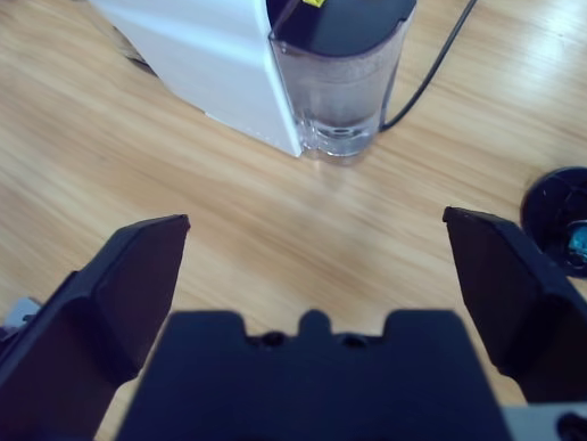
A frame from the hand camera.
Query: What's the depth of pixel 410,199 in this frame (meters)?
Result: 0.342 m
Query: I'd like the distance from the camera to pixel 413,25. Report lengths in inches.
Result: 15.3 in
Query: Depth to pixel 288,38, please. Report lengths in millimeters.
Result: 210 mm
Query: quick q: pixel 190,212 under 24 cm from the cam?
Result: No
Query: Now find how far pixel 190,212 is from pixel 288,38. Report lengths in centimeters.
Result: 22.3 cm
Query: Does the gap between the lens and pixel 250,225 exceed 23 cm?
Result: Yes
